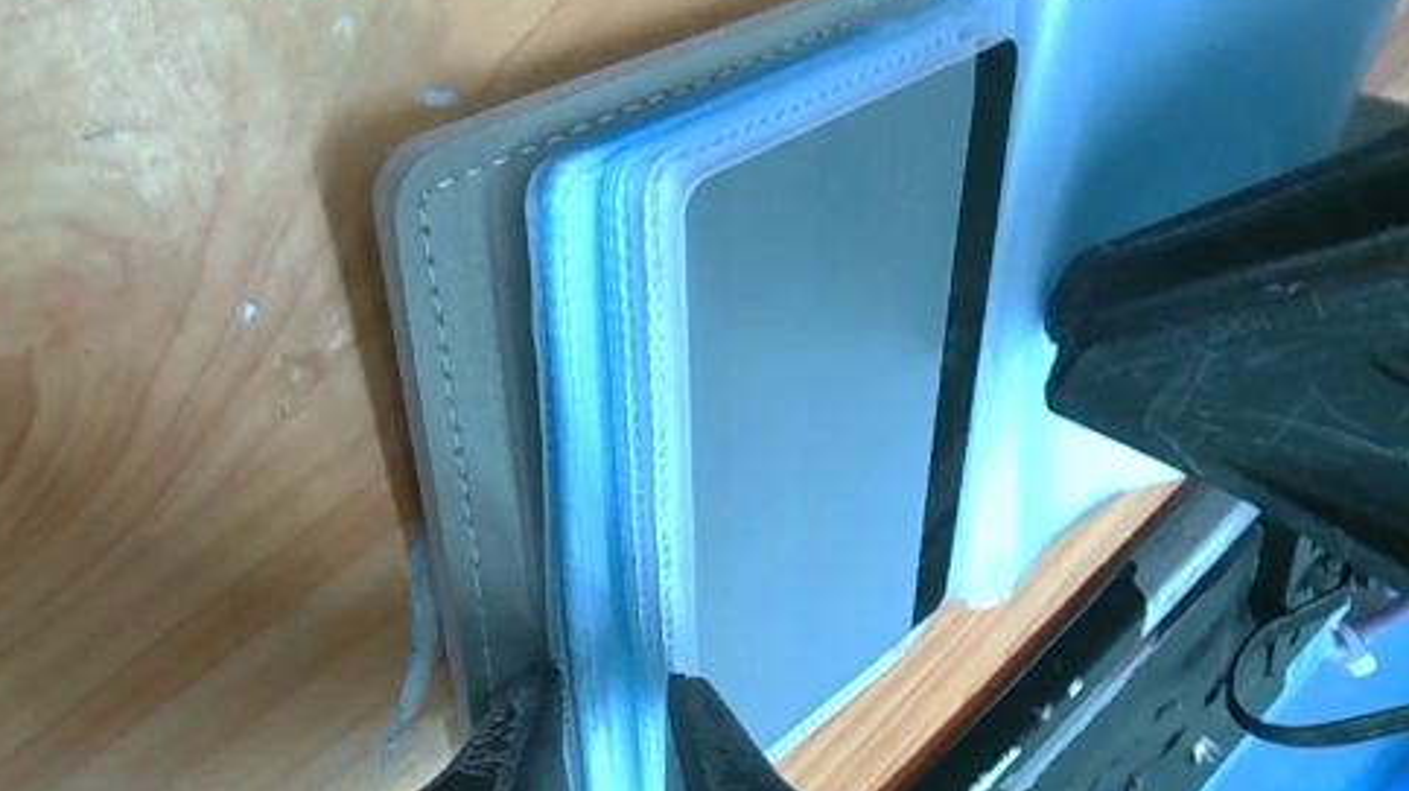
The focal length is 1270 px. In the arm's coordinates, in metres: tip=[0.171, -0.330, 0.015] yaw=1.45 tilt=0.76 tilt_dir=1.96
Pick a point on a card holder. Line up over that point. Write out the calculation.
Card holder: pixel (730, 249)
Going straight down, the gripper lands at: (608, 699)
Error right in the image ≈ 0.010 m
Error up in the image ≈ 0.055 m
Image right, in the arm's axes = (cos(yaw), sin(yaw)) = (cos(1.45), sin(1.45)) = (0.121, 0.993)
Image up, in the arm's axes = (-sin(yaw), cos(yaw)) = (-0.993, 0.121)
Move = error right × image right + error up × image up = 0.010 × (0.121, 0.993) + 0.055 × (-0.993, 0.121) = (-0.053, 0.017) m
Goal = tip + move = (0.171, -0.330) + (-0.053, 0.017) = (0.118, -0.313) m
Length of the move = √((-0.053)² + 0.017²) = 0.056 m
Lined up before the move (within 0.02 m)? 0.056 ≥ 0.02, so no
